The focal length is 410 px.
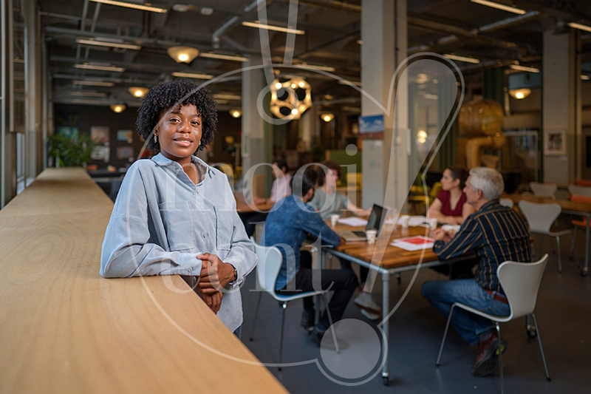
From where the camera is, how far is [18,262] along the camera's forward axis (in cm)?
131

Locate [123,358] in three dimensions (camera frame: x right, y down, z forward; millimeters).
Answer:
(-304, 285, 730)

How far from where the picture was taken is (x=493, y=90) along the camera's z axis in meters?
11.7

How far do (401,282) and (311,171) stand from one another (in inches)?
85.2

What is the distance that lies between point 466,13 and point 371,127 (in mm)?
4462

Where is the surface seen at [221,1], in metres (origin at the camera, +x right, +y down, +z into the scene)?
(-1.46, -3.84, 8.13)

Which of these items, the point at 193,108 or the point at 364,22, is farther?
the point at 364,22

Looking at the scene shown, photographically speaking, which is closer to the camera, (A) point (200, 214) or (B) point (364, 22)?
(A) point (200, 214)

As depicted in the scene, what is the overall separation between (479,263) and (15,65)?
14.0 feet

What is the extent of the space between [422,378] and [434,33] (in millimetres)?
8781

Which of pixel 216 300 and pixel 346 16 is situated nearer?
pixel 216 300

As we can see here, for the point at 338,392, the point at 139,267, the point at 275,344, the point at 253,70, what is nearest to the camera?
the point at 139,267

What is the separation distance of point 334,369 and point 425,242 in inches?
47.9

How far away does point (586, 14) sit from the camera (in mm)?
7695

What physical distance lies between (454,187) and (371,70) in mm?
2674

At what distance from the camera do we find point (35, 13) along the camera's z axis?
721 cm

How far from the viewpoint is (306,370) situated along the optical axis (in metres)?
2.86

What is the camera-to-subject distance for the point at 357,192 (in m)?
8.77

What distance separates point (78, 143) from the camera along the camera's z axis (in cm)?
845

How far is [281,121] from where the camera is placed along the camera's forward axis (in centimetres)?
1553

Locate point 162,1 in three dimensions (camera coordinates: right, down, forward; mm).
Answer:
(-2176, -3213, 6805)

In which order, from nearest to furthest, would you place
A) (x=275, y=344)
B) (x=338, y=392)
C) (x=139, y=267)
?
(x=139, y=267)
(x=338, y=392)
(x=275, y=344)

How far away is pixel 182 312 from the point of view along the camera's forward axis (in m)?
0.98
